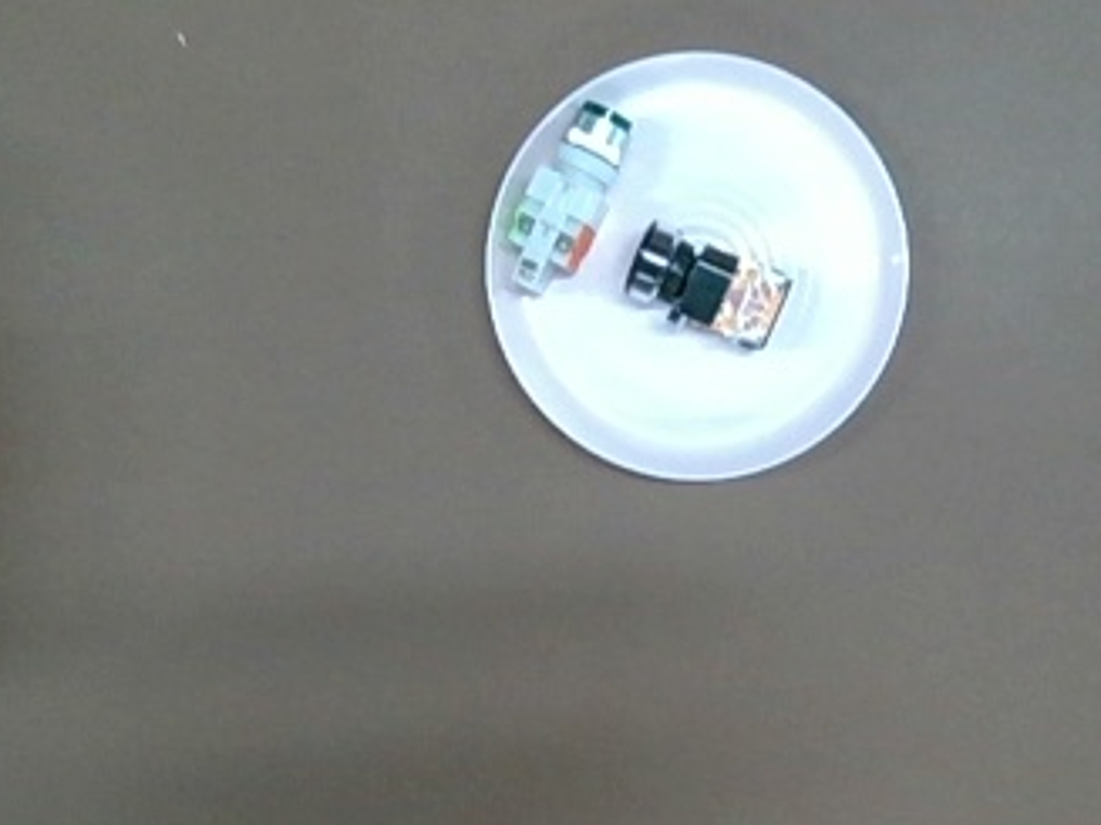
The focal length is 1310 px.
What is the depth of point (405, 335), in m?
0.588
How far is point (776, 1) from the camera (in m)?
0.572
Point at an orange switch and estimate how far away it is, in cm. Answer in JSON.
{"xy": [708, 281], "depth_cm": 55.9}
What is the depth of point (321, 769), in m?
0.608
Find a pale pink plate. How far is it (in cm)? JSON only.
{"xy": [789, 392], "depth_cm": 58.9}
